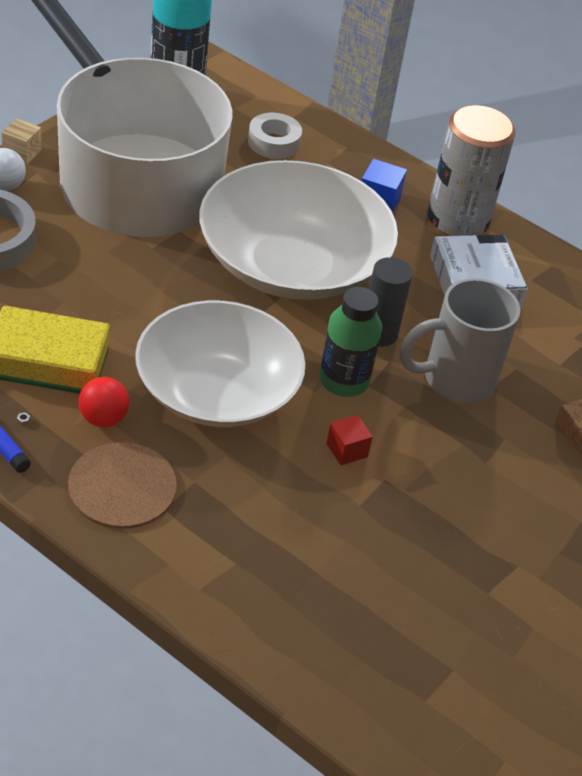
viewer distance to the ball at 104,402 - 1.16 meters
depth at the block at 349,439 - 1.18 meters
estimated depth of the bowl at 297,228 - 1.40 meters
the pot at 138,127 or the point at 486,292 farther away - The pot at 138,127
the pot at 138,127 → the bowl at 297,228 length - 0.22 meters
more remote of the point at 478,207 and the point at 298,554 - The point at 478,207
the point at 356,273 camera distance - 1.35 meters
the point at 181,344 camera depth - 1.26 meters
